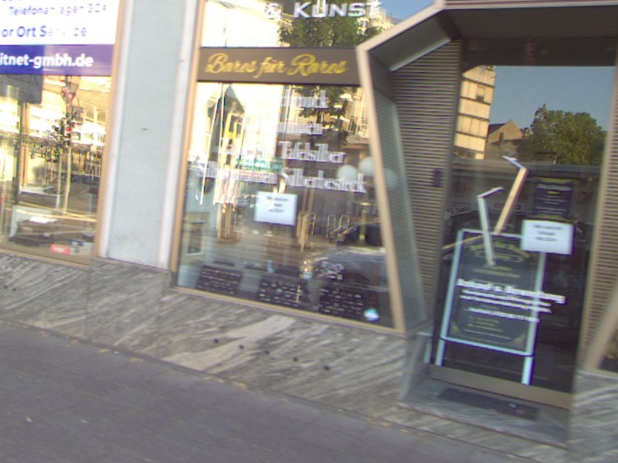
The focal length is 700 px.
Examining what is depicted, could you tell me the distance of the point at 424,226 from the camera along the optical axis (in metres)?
5.39

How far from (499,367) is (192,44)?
3.67 m

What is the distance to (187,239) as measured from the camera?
17.8 feet

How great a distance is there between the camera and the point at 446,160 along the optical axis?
17.5 ft

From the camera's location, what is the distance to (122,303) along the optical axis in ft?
17.5

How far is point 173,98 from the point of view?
5283mm

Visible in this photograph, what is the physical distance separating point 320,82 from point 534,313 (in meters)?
2.27

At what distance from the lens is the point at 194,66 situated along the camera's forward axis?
526 cm

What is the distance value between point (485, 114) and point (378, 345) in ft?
20.9

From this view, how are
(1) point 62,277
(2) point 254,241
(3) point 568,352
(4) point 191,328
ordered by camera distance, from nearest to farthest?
1. (4) point 191,328
2. (1) point 62,277
3. (2) point 254,241
4. (3) point 568,352

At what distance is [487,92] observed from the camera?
33.8 feet

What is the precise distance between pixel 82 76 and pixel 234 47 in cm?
146

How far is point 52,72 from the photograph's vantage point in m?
5.69

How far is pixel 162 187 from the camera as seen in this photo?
534 cm

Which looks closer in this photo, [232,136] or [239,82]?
[239,82]

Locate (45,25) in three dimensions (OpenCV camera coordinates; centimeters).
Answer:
(-227, -172, 574)

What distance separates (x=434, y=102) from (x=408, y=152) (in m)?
0.39

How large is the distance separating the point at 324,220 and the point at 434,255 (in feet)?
10.4

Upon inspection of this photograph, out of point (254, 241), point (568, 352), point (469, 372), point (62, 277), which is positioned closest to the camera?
point (62, 277)

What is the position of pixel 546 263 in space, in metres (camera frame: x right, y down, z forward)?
(1.71, 0.23, 5.54)

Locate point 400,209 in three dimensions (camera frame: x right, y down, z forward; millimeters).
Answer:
(639, -153, 5257)

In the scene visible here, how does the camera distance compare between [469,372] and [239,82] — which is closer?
[239,82]

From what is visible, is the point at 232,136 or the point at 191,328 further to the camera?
the point at 232,136
